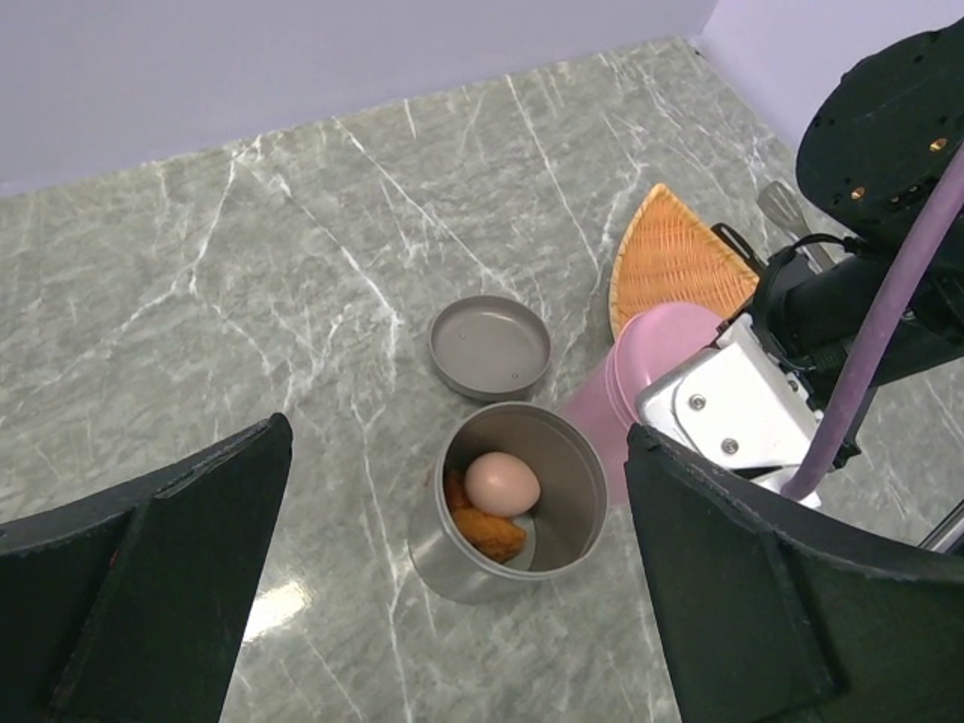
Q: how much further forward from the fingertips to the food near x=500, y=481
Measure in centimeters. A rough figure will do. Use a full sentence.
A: The gripper's remaining advance to be level with the food near x=500, y=481 is 13 cm.
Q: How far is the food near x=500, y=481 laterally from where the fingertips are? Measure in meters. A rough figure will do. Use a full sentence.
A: The sideways correction needed to align the end effector with the food near x=500, y=481 is 0.02 m right.
